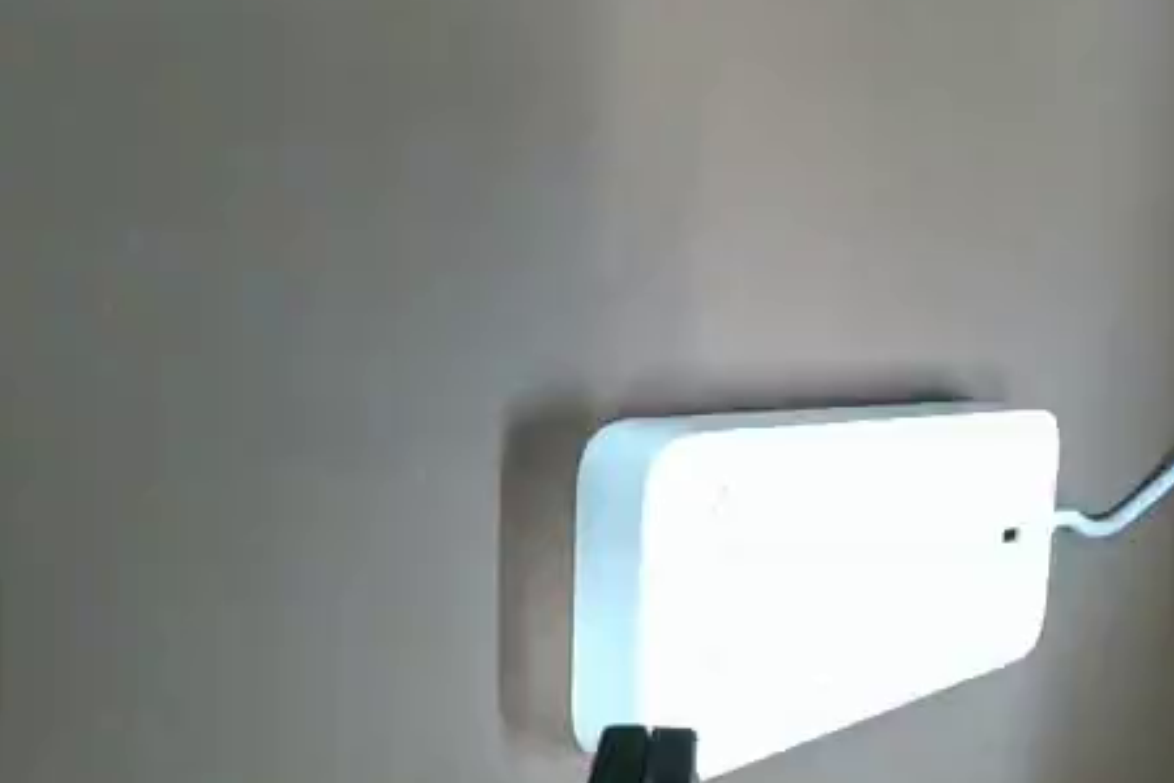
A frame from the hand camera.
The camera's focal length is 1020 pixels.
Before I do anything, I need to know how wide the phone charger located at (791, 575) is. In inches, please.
That'd be about 3.5 in.

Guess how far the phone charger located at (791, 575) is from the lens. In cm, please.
Its depth is about 26.2 cm.

